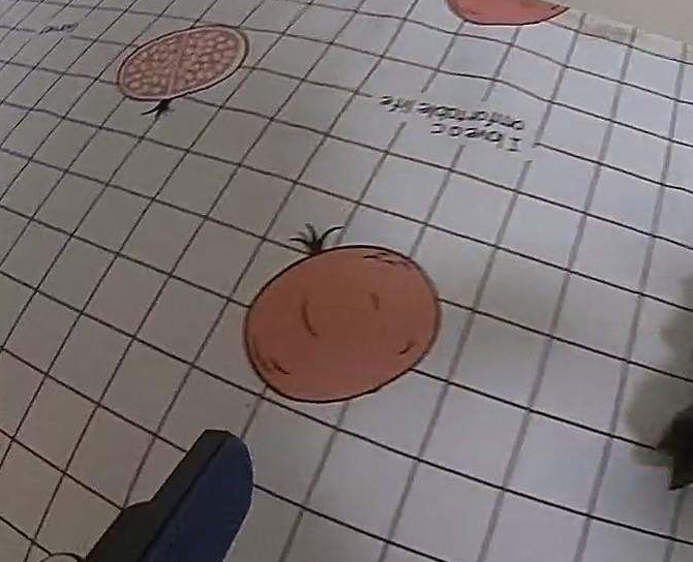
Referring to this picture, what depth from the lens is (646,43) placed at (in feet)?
0.952

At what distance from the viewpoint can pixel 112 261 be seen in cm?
25.4

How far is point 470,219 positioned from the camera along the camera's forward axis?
24.5 centimetres

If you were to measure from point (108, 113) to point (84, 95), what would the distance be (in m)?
0.027

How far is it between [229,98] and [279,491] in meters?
0.185

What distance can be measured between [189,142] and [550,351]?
0.602 ft

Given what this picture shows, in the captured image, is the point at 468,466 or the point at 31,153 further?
the point at 31,153

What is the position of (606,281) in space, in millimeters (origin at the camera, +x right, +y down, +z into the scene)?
(97, 1, 224)

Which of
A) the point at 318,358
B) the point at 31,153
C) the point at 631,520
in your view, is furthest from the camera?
the point at 31,153

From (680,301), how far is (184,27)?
0.292 meters

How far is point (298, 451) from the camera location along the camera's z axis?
0.206 meters

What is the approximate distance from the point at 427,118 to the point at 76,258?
167 mm

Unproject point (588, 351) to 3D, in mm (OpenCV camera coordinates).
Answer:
(84, 26, 211)

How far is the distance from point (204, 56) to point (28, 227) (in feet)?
0.412

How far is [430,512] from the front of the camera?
0.190 m

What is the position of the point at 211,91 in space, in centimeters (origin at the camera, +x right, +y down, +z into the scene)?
(-7.0, -9.1, 30.1)

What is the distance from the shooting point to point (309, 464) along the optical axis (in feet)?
0.666

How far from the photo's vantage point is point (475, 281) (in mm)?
231

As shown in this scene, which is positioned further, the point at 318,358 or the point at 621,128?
the point at 621,128

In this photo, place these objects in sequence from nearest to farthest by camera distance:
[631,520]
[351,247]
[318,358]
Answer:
[631,520], [318,358], [351,247]

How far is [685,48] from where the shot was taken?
0.286m

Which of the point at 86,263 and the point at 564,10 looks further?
the point at 564,10

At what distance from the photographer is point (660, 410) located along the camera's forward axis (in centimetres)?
19.5
